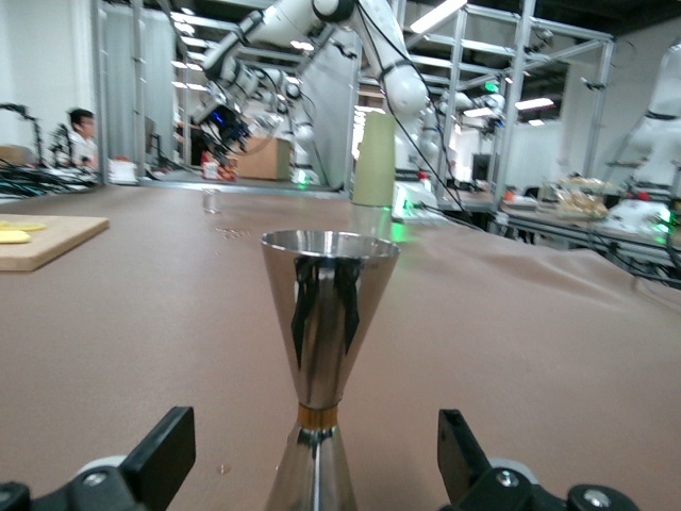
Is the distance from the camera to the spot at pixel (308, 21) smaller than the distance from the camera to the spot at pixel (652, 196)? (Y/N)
Y
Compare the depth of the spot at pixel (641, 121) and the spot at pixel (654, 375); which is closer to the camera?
the spot at pixel (654, 375)
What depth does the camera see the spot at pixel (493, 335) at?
38.0 cm
